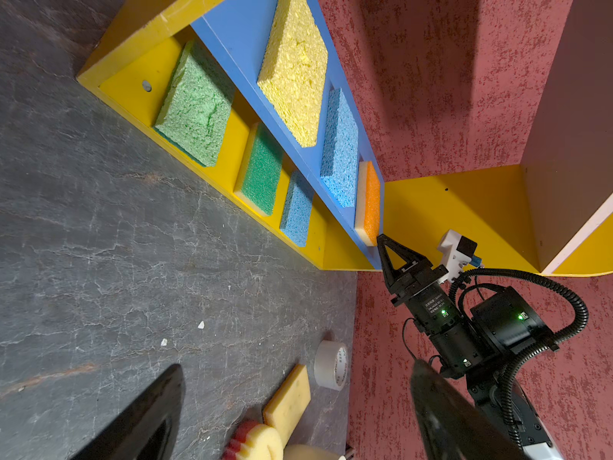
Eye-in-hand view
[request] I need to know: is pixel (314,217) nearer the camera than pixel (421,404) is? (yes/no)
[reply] no
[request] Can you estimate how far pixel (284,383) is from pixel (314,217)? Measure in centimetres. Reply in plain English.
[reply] My estimate is 30.7 centimeters.
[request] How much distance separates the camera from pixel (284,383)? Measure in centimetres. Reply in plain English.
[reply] That's 45.5 centimeters.
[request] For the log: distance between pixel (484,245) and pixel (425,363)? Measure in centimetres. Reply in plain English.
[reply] That's roughly 47.5 centimeters.
